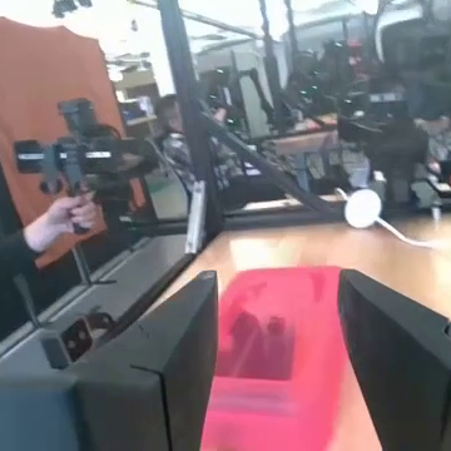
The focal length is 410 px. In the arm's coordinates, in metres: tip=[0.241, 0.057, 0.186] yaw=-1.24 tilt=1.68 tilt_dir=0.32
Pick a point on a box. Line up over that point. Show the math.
Box: at (272, 332)
Where the gripper would land: below the picture
Gap right in the picture ≈ -0.010 m
Gap up in the picture ≈ 0.286 m
Picture right, in the arm's axes = (cos(yaw), sin(yaw)) = (cos(-1.24), sin(-1.24)) = (0.325, -0.946)
Picture up, in the arm's axes = (-sin(yaw), cos(yaw)) = (0.946, 0.325)
Move = gap right · picture right + gap up · picture up = -0.010 · (0.325, -0.946) + 0.286 · (0.946, 0.325) = (0.267, 0.102) m
Goal = tip + move = (0.241, 0.057) + (0.267, 0.102) = (0.508, 0.159) m
Length of the move = √(0.267² + 0.102²) = 0.286 m
Already lined up (within 0.02 m)? 0.286 ≥ 0.02, so no
